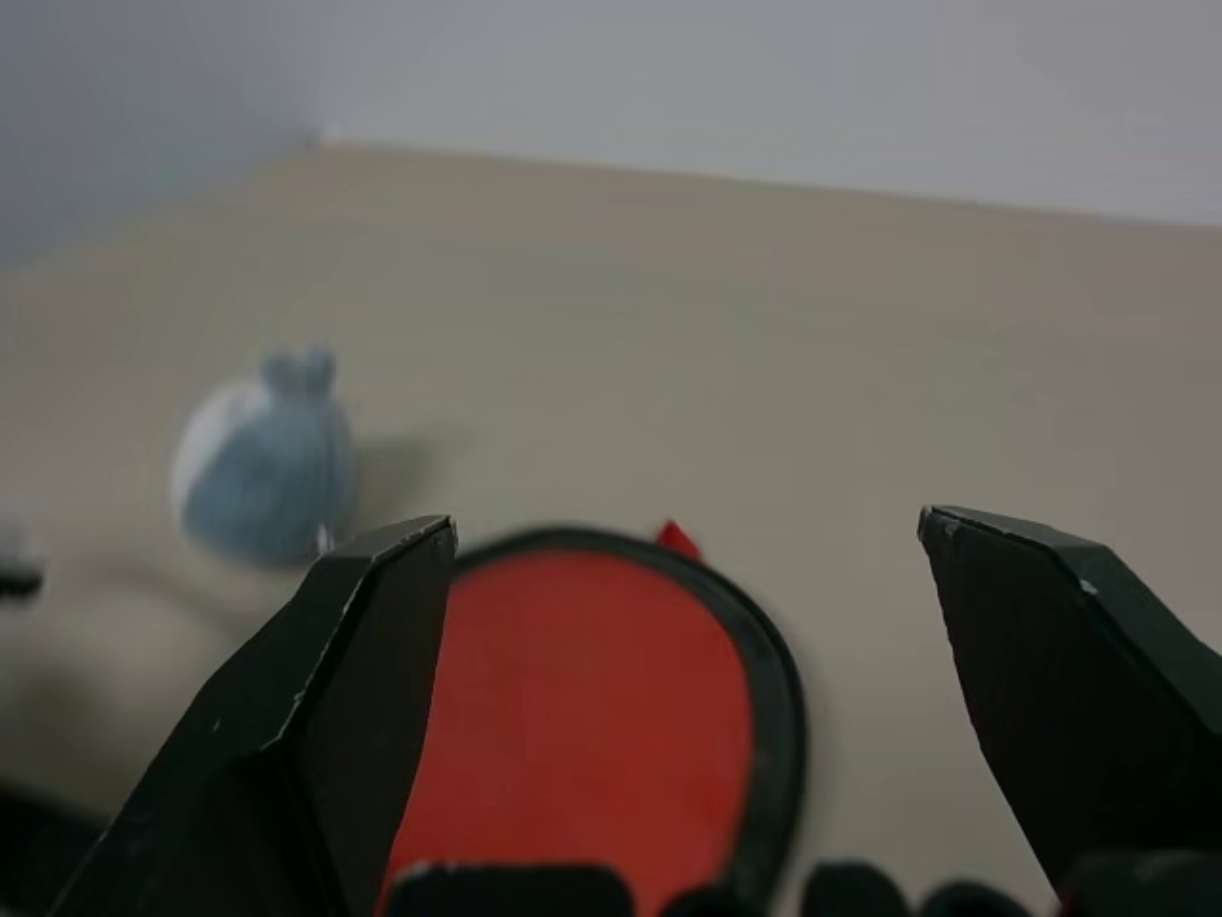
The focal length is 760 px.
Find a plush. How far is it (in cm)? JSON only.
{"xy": [264, 463], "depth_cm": 30.0}
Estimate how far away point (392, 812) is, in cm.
7.6
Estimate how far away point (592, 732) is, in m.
0.248
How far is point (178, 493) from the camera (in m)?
0.296
